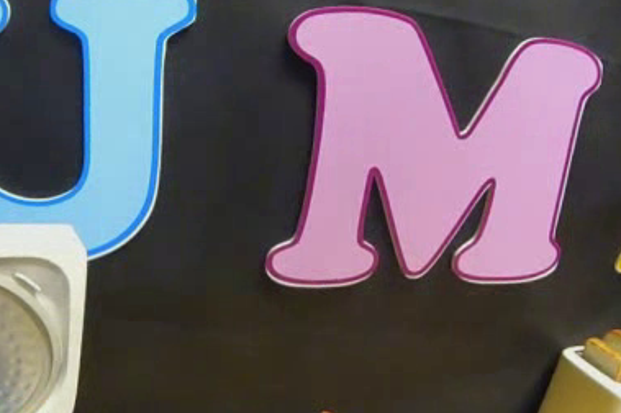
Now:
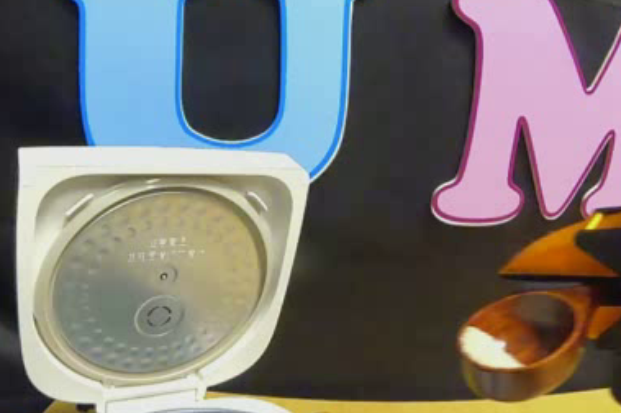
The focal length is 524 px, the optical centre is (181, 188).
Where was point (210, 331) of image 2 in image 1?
[2, 402]
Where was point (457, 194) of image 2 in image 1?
[297, 254]
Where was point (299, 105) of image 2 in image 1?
[104, 162]
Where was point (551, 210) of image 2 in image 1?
[413, 269]
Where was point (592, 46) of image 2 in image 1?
[469, 82]
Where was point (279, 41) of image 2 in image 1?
[82, 90]
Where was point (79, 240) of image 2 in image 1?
out of view
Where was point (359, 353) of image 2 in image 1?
[201, 410]
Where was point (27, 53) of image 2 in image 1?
out of view
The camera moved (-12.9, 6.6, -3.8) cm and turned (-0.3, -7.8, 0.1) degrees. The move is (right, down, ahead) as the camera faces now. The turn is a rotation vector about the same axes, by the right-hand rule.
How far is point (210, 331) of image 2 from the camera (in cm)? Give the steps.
In image 1: (2, 402)
Lens distortion: too large to triangulate
Estimated depth ≈ 47.2 cm
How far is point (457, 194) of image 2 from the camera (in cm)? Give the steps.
In image 1: (297, 254)
Lens distortion: too large to triangulate
Estimated depth ≈ 54.3 cm
